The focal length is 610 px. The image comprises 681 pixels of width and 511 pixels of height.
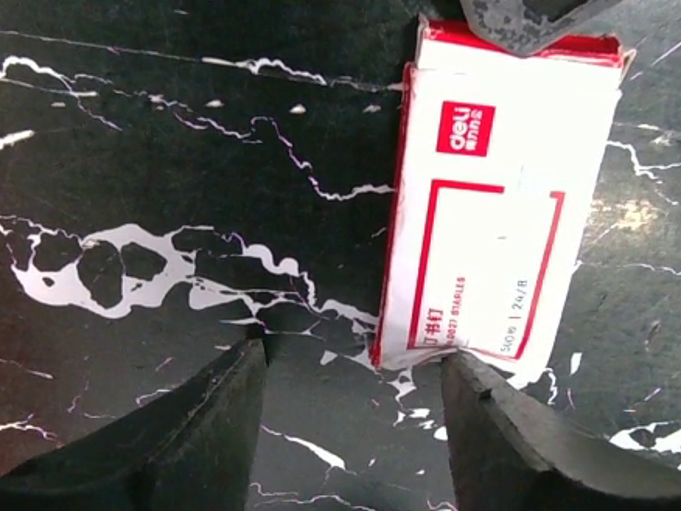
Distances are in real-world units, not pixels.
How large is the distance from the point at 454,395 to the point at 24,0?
0.118 m

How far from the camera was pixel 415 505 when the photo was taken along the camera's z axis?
0.569 ft

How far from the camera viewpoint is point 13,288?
148 millimetres

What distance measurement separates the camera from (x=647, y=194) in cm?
13.0

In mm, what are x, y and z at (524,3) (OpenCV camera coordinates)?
(27, -36, 88)

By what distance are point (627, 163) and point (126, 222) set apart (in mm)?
111

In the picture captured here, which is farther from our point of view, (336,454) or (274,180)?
(336,454)

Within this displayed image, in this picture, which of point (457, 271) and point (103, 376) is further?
point (103, 376)

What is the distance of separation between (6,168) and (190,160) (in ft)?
0.134

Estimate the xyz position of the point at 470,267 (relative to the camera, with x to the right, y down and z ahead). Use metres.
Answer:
(0.027, 0.003, 0.127)

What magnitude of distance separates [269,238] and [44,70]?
2.25 inches

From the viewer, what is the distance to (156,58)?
123 mm

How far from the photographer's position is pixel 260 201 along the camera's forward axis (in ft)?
0.443

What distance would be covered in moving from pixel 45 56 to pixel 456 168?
0.085 m

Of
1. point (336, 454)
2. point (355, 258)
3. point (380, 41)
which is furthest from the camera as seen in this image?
point (336, 454)

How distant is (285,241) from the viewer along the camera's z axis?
5.47 inches

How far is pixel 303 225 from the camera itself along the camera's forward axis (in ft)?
0.450

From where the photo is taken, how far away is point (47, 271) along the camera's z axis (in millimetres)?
145

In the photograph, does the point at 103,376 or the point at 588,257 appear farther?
the point at 103,376

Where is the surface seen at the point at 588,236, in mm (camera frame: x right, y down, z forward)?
(56, -4, 135)

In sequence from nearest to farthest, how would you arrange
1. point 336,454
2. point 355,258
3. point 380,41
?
point 380,41
point 355,258
point 336,454

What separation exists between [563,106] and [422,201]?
32mm

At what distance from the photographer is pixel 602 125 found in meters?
0.114
